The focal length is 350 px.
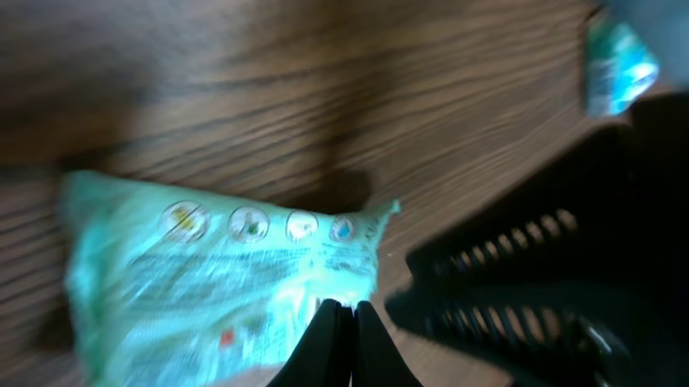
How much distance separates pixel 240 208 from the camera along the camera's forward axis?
0.112m

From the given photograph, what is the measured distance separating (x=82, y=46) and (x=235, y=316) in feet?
0.315

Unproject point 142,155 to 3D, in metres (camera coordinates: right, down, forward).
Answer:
(-0.068, -0.013, 0.117)

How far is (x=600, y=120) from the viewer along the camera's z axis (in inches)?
11.97

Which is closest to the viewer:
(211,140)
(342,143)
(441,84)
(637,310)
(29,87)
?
(637,310)

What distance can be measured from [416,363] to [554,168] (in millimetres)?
195

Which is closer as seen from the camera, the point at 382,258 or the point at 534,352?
the point at 534,352

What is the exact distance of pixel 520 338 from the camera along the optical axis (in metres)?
0.102

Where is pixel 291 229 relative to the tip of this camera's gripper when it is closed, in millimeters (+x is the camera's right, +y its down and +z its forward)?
(-18, -22, 26)

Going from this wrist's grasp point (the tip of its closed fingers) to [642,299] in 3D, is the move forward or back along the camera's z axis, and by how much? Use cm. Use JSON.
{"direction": "back", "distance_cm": 3.5}

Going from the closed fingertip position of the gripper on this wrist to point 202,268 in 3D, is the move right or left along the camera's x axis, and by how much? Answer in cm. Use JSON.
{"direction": "left", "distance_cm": 4.4}

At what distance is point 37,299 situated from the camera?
4.38 inches

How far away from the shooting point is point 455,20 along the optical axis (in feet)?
0.584

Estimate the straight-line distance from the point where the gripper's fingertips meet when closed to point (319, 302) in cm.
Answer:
5.3

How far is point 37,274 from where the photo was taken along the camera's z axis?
0.109 metres

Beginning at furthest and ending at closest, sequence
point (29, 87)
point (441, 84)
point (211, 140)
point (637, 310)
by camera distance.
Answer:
point (441, 84)
point (211, 140)
point (29, 87)
point (637, 310)

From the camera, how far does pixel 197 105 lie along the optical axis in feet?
0.400

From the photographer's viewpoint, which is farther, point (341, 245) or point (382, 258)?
point (382, 258)

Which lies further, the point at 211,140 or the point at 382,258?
the point at 382,258

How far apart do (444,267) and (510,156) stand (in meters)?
0.154

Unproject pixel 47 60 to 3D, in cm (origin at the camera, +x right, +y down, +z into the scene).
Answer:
(-8.3, -3.8, 9.7)

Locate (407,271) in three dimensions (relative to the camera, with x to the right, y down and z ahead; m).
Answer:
(0.038, 0.047, 0.212)

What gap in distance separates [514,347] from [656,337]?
0.043 m

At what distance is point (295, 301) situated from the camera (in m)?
0.138

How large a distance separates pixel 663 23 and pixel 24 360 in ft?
1.230

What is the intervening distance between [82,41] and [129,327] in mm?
84

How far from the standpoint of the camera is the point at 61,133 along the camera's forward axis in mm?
103
